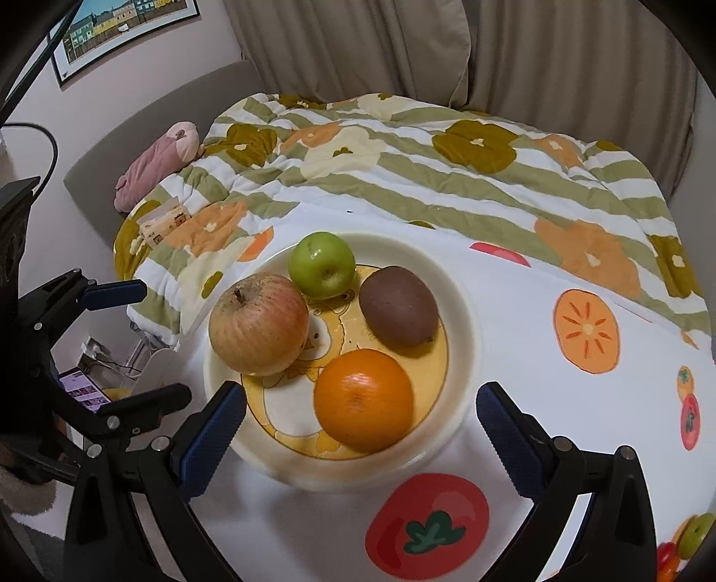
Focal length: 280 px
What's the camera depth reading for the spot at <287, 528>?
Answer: 5.3 in
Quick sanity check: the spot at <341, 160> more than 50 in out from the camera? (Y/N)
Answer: N
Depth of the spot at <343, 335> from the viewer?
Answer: 8.0 in
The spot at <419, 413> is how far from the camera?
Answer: 6.4 in
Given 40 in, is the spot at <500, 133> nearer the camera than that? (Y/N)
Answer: Y
